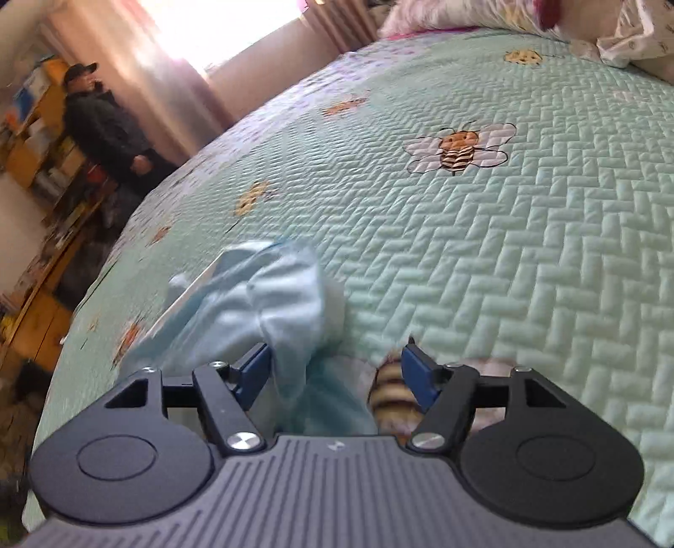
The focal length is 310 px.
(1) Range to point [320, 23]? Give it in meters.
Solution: 1.77 m.
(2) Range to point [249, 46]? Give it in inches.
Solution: 74 in.
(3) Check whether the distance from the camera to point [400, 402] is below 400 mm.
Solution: Yes.
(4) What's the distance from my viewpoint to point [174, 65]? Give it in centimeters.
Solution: 174 cm.
